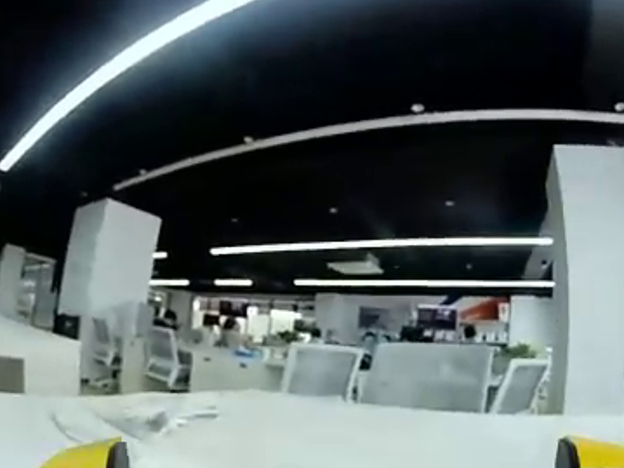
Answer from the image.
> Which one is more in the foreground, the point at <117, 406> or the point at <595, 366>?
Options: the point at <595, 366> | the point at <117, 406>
the point at <117, 406>
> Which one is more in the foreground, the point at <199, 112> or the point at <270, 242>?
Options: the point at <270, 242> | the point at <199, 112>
the point at <199, 112>
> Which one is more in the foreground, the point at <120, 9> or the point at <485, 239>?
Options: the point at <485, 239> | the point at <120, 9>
the point at <120, 9>
